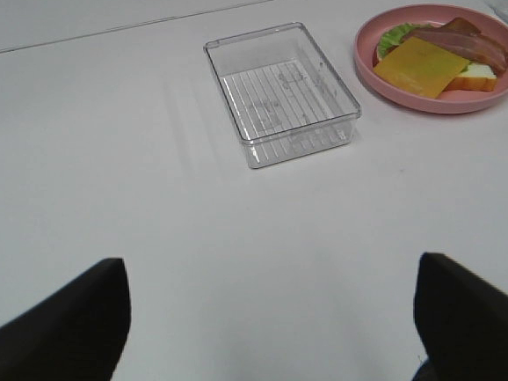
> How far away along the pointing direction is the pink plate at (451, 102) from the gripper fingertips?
38.3 cm
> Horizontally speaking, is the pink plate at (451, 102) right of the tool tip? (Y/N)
Y
